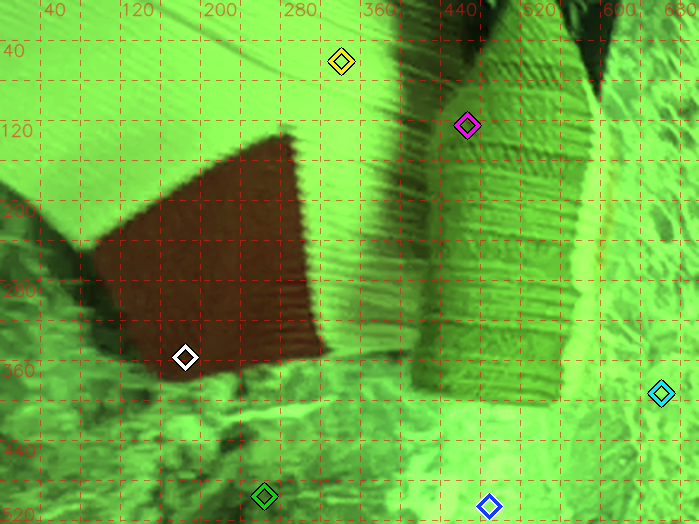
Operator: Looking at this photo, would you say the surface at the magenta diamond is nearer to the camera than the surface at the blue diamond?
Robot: yes
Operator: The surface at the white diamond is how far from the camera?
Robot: Somewhere near 131 mm.
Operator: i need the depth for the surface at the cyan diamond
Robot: 154 mm, roughly.
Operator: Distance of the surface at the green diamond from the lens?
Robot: Approximately 143 mm.
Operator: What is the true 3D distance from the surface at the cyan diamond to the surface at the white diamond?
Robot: Looks like 92 mm.
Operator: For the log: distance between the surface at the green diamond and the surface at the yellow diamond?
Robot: Straight line: 77 mm.
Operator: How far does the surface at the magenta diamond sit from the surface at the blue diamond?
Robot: Estimated: 75 mm.
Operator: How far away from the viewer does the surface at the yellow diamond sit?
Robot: Roughly 135 mm from the viewpoint.
